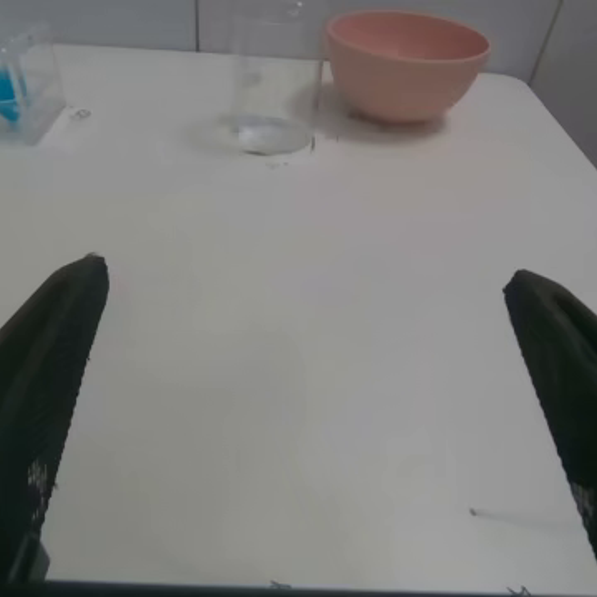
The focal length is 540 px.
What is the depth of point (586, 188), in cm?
44.2
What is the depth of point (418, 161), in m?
0.463
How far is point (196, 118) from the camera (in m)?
0.505
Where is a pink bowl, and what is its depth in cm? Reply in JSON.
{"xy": [392, 72], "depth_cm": 44.3}
